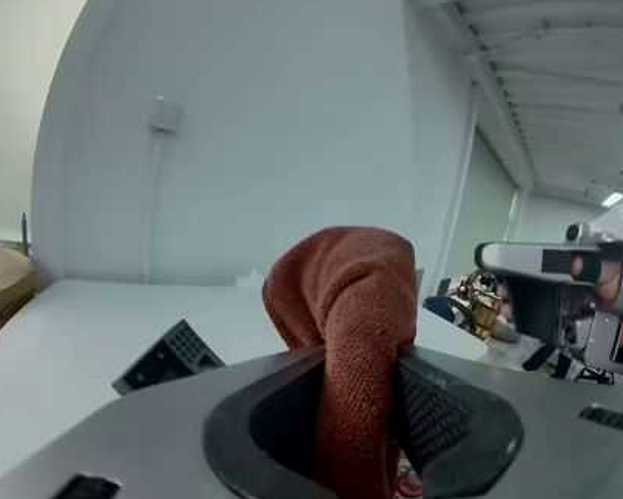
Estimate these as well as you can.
nearest to cam (the cloth located at (352, 305)|the spot at pixel (195, 261)): The cloth located at (352, 305)
camera-to-spot at pixel (264, 327) distance: 595 mm
less depth (the spot at pixel (417, 82) vs the spot at pixel (452, 265)): The spot at pixel (417, 82)
